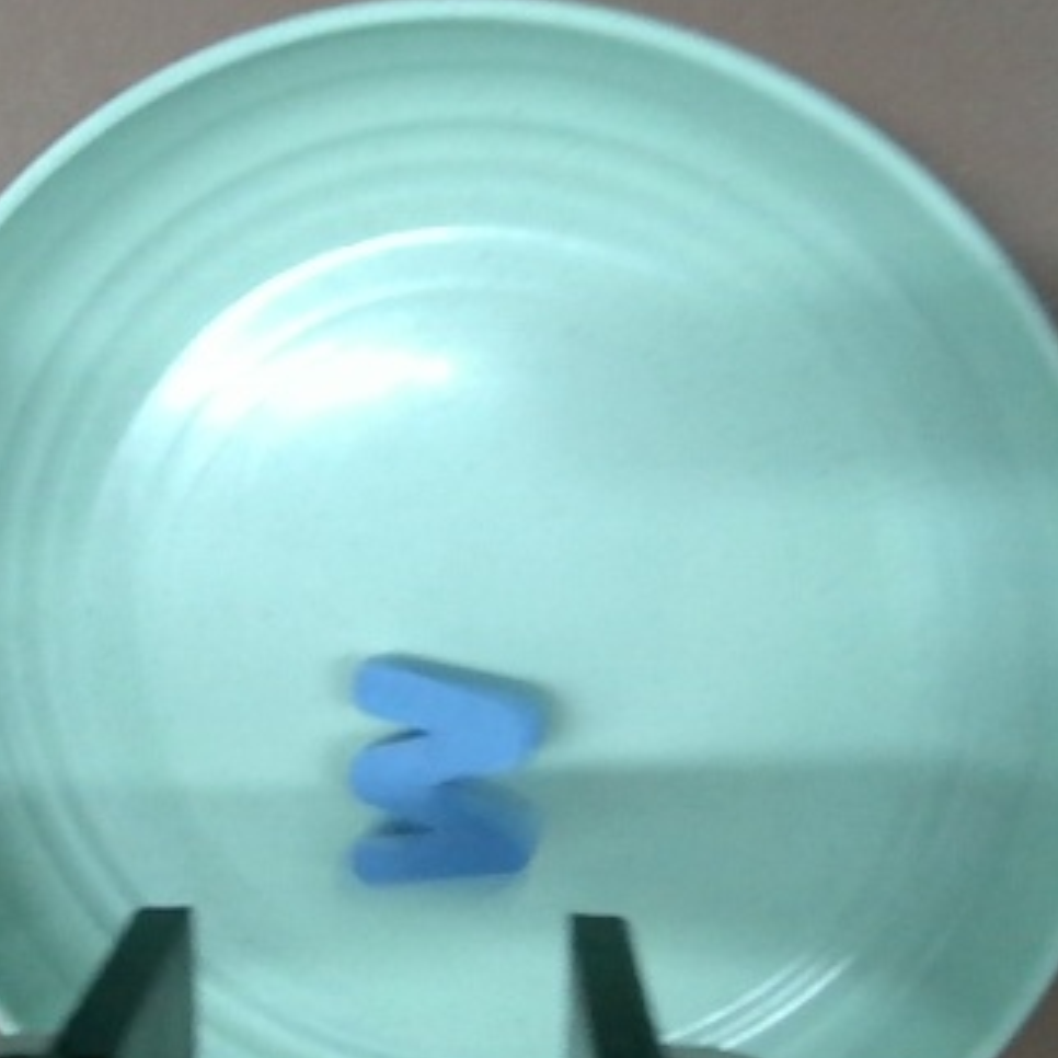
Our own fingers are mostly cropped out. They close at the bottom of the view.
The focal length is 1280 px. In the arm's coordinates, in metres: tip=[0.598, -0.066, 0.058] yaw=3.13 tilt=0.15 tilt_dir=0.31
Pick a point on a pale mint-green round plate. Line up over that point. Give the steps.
Pale mint-green round plate: pixel (517, 340)
Going straight down, the gripper lands at: (440, 864)
Error right in the image ≈ 0.014 m
Error up in the image ≈ 0.086 m
Image right, in the arm's axes = (cos(yaw), sin(yaw)) = (cos(3.13), sin(3.13)) = (-1.000, 0.012)
Image up, in the arm's axes = (-sin(yaw), cos(yaw)) = (-0.012, -1.000)
Move = error right × image right + error up × image up = 0.014 × (-1.000, 0.012) + 0.086 × (-0.012, -1.000) = (-0.015, -0.086) m
New position = tip + move = (0.598, -0.066) + (-0.015, -0.086) = (0.583, -0.152) m
Length of the move = √((-0.015)² + (-0.086)²) = 0.087 m
Lined up to begin with (within 0.02 m)? 0.087 ≥ 0.02, so no
